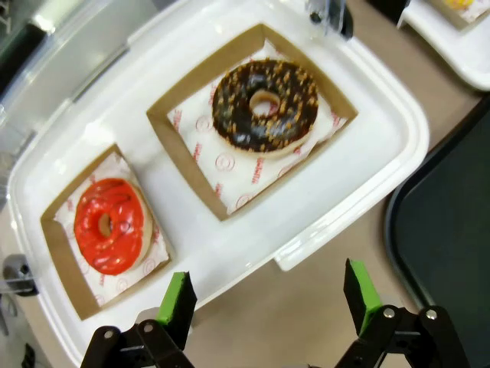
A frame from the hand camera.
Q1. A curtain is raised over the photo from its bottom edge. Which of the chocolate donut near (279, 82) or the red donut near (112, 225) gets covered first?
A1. the red donut

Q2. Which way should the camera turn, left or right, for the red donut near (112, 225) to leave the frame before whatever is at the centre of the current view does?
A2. right

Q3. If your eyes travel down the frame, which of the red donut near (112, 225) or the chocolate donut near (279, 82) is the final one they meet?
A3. the red donut

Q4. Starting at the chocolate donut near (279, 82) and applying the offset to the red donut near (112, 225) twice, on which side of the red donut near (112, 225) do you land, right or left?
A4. left

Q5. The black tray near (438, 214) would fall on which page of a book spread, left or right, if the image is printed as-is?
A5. right

